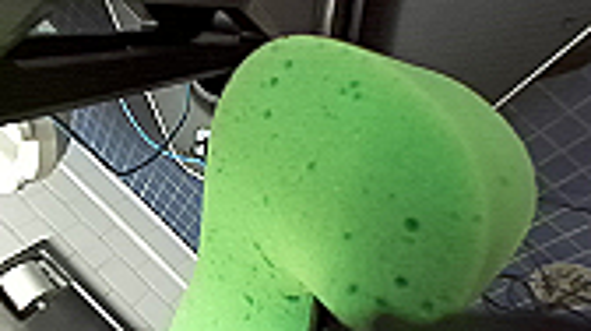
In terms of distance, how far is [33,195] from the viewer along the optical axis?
3.151 ft

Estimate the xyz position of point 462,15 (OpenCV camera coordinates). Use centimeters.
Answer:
(17.9, -15.5, 31.0)

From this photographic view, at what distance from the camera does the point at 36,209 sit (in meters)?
0.942

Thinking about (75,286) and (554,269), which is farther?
(75,286)

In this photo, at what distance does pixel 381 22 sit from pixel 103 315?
1.000 meters

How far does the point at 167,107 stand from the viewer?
49.2 cm

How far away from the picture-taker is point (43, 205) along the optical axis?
960 millimetres

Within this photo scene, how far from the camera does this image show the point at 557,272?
63.3 cm

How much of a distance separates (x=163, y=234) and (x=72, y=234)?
27.4cm

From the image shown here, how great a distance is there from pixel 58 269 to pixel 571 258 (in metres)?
1.257

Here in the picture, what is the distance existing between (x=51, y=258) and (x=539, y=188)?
1.220 metres

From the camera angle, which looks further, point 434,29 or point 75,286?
point 75,286

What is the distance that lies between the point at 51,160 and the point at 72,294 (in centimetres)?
50.1

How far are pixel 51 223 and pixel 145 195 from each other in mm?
282

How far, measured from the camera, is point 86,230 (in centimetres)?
98.0

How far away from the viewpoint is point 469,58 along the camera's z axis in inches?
12.54

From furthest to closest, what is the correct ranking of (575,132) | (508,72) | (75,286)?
(75,286)
(575,132)
(508,72)

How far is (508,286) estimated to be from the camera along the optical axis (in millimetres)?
694

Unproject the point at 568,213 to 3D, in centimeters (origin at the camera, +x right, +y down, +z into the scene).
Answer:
(53.6, 8.5, 58.1)

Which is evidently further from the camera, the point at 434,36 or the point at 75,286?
the point at 75,286

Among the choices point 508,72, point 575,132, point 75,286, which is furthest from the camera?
point 75,286

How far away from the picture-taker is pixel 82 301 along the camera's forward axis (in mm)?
860

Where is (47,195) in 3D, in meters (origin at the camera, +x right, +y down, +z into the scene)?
(-0.771, 0.087, 0.981)
